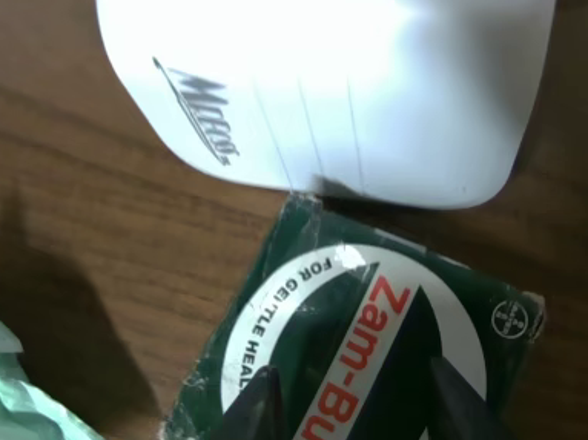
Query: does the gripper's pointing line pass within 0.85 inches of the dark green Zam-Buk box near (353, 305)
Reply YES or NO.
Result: YES.
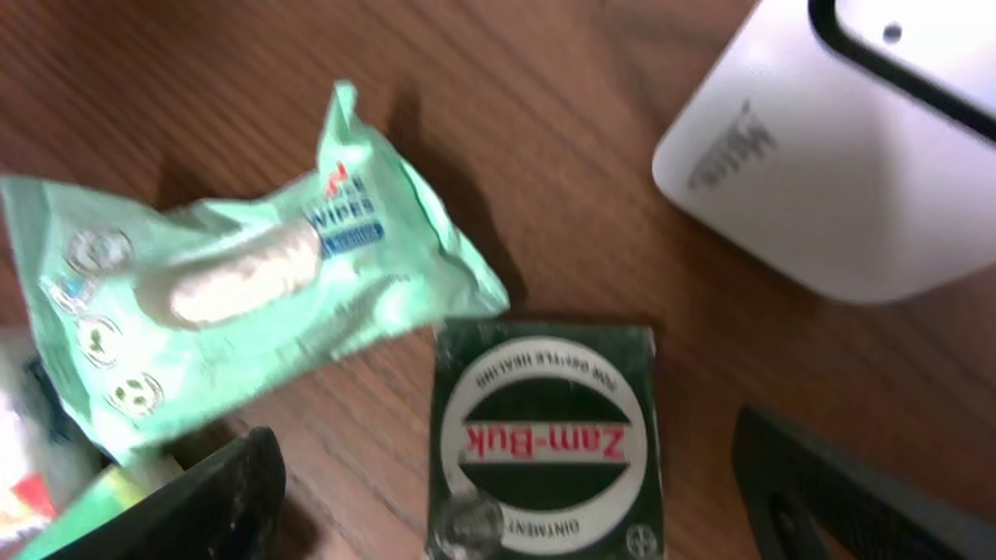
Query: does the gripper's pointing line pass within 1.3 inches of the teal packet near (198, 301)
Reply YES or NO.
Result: NO.
